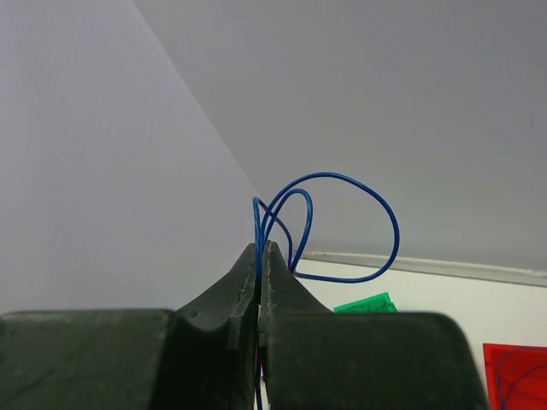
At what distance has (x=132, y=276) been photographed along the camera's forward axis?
0.71 meters

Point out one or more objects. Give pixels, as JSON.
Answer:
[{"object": "blue wire", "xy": [342, 222]}]

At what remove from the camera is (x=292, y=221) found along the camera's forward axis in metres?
1.02

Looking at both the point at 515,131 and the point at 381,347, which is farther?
the point at 515,131

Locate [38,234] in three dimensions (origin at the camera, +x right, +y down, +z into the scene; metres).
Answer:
(-0.414, 0.048, 0.585)

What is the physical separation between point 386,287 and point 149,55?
75.3 centimetres

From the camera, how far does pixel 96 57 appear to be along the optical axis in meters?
0.65

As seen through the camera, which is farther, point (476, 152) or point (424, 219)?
point (424, 219)

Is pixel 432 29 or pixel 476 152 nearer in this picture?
pixel 432 29

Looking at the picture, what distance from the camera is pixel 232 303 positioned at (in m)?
0.08

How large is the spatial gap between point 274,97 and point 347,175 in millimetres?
229

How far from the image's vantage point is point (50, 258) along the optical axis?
599 millimetres

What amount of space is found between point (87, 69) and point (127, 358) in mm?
750

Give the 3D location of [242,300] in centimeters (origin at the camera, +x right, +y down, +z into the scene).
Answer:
(-0.8, 2.3, 8.5)

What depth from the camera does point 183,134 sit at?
79.3 cm

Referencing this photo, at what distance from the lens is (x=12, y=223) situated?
0.56m

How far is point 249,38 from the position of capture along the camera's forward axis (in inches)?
24.45

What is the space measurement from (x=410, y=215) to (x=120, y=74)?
679mm
